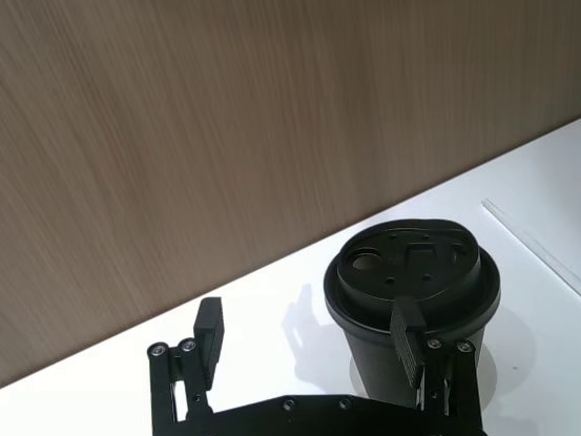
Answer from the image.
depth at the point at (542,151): 20.4 in.
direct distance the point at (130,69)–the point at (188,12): 2.4 in.
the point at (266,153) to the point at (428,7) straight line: 8.3 in.
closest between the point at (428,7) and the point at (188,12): The point at (188,12).
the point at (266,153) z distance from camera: 14.7 in.
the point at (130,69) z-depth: 12.1 in.
